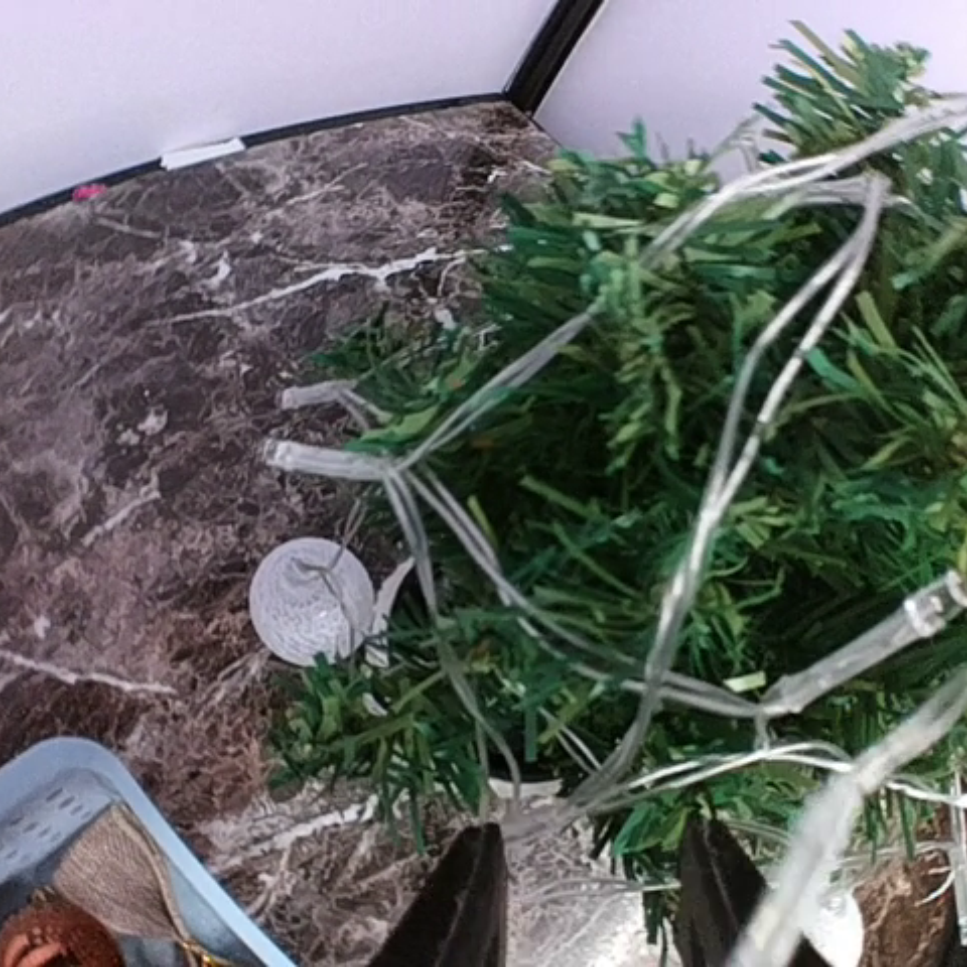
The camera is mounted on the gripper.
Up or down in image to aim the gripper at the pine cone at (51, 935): Down
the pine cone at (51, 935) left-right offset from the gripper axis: 16 cm to the left
